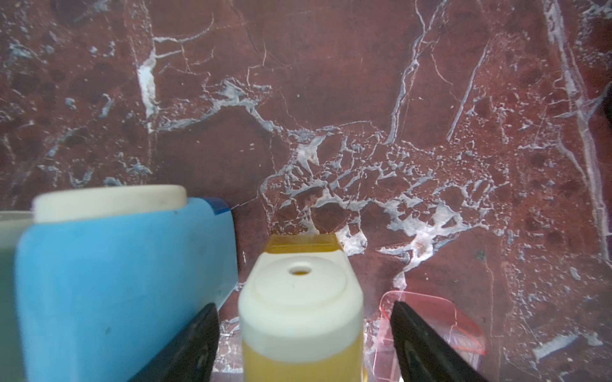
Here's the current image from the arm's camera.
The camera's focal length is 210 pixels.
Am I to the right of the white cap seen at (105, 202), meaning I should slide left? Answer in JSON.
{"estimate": true}
